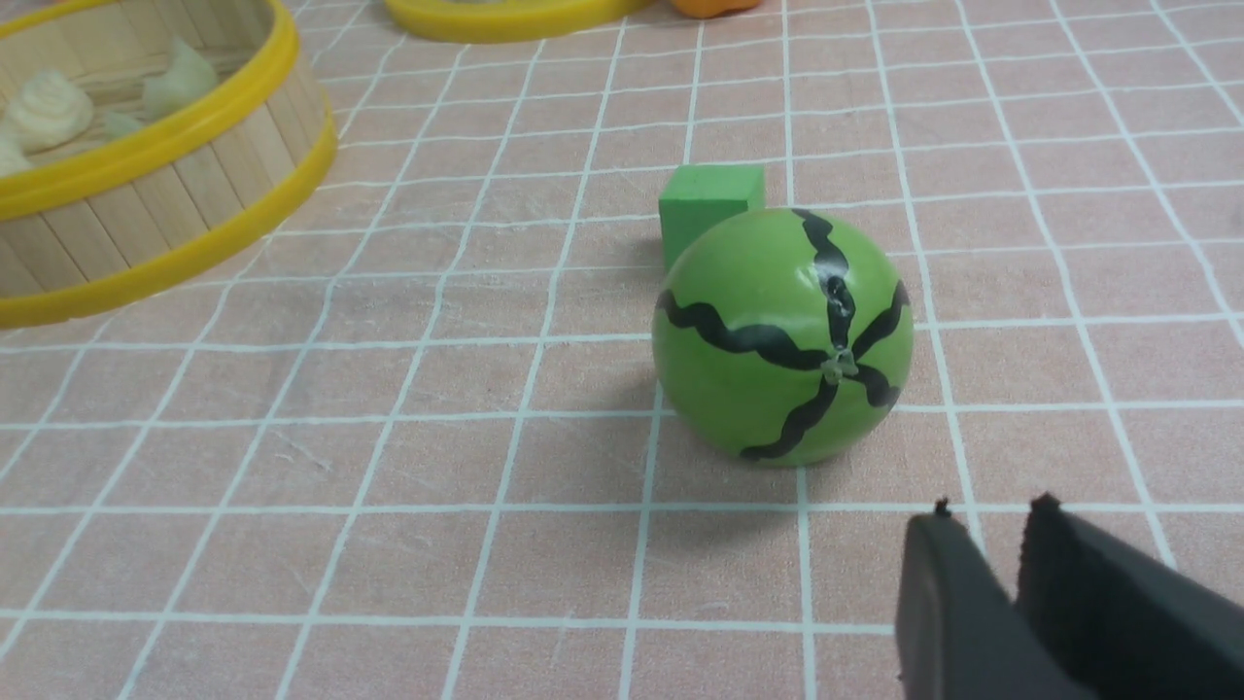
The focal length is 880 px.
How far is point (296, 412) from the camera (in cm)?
33.0
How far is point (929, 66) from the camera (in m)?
0.451
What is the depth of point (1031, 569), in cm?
10.4
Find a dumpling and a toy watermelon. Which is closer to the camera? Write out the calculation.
Dumpling: pixel (50, 113), depth ≈ 45.2 cm
Toy watermelon: pixel (783, 307), depth ≈ 23.5 cm
Comparison: 23.5 < 45.2
Closer: toy watermelon
